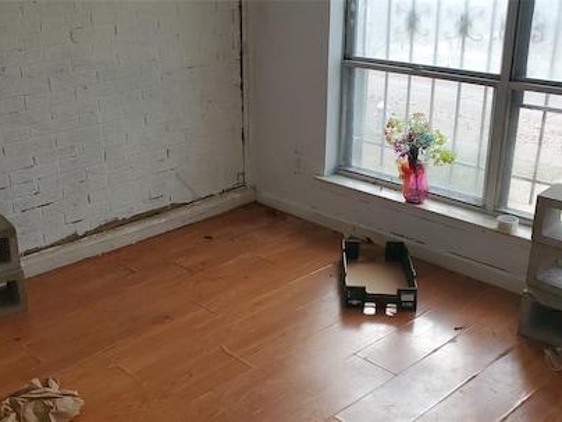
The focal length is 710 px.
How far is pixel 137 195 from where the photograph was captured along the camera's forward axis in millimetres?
3553

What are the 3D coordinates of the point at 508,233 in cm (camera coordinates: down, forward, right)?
(9, 302, 93)

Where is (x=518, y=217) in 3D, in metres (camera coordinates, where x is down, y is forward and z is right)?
(0.03, 3.10, 1.00)

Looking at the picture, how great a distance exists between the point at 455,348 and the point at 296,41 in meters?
1.73

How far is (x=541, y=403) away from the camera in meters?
2.37

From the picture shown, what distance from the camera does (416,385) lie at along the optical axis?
244 centimetres

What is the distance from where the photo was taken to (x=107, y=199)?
343 cm

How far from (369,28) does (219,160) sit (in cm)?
107

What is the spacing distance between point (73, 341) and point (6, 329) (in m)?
0.31

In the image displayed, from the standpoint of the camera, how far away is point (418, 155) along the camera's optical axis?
3260mm

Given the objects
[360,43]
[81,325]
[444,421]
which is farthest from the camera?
[360,43]

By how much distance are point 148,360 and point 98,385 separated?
0.22 metres

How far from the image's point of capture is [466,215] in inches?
126

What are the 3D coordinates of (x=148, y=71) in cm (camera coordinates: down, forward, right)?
(-67, 340, -64)

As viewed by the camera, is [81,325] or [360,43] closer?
[81,325]

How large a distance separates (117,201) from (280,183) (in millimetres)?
946

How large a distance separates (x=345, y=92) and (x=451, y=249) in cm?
93

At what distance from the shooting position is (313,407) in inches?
91.1

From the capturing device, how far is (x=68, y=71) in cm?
309

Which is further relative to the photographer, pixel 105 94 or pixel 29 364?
pixel 105 94

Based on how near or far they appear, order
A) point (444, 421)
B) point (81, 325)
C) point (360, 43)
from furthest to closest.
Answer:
1. point (360, 43)
2. point (81, 325)
3. point (444, 421)

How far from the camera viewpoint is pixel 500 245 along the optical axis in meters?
3.08

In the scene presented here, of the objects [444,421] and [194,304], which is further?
[194,304]
